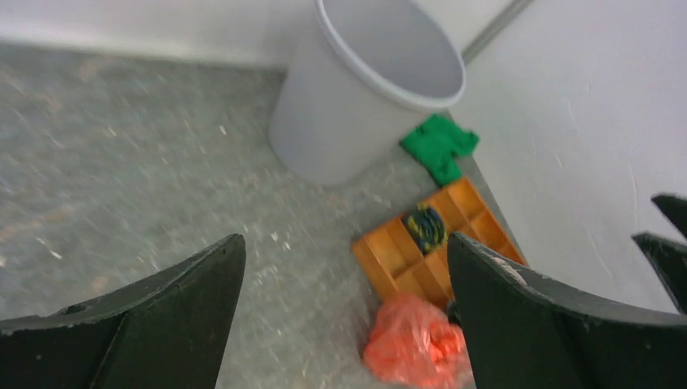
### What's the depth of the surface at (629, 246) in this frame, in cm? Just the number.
71

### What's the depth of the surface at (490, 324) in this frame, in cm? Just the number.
10

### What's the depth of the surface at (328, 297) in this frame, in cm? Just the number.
55

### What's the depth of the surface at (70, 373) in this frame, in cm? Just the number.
6

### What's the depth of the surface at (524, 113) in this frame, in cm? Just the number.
85

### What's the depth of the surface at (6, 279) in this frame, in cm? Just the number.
37

